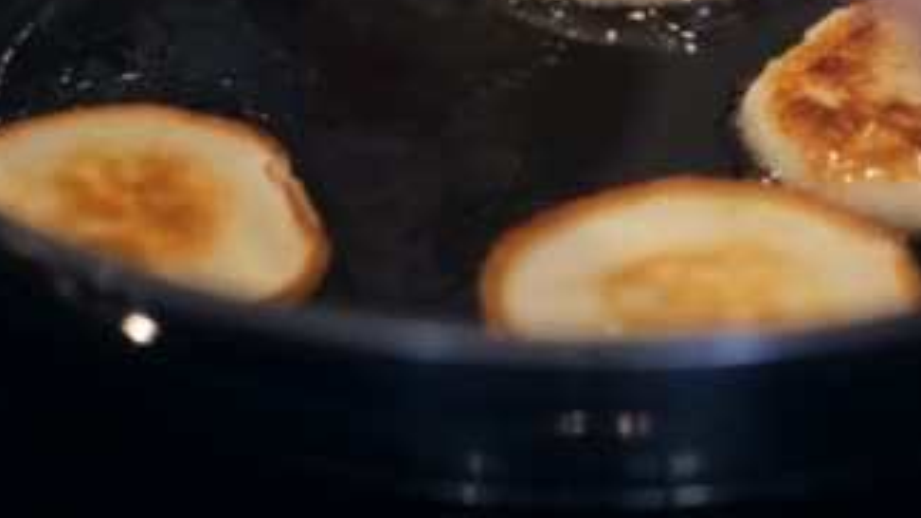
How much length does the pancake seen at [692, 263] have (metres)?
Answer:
0.072 m.
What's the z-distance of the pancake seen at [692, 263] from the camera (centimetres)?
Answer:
53.7 cm.
